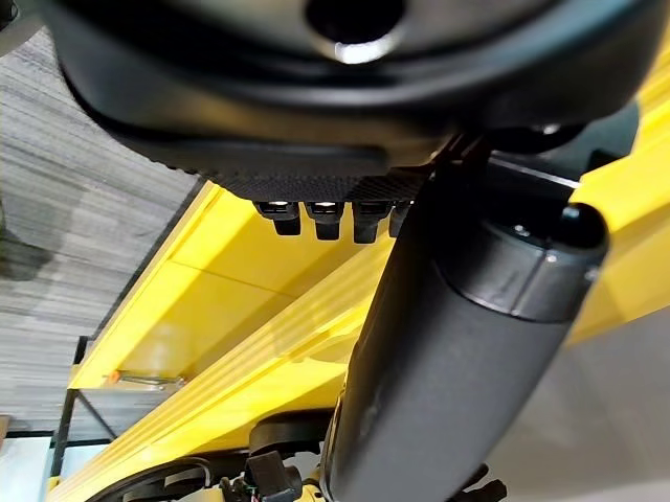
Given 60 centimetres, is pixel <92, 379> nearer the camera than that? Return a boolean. False
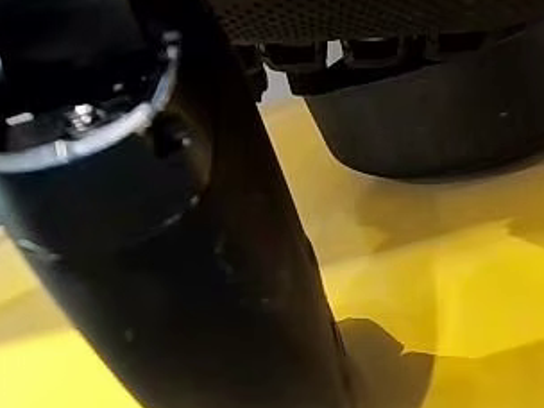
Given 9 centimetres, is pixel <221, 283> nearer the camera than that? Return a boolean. True
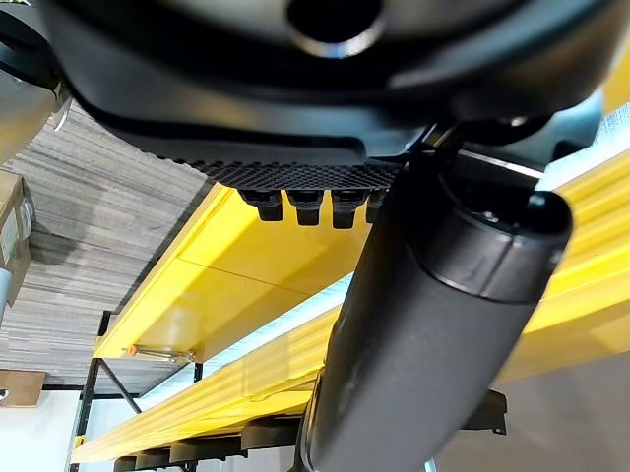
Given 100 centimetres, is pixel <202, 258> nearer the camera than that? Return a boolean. True
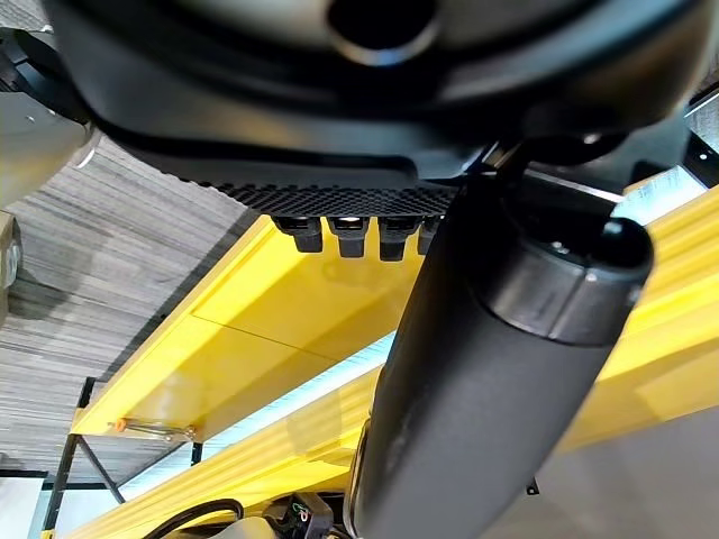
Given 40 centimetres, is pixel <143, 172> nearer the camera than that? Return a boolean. False
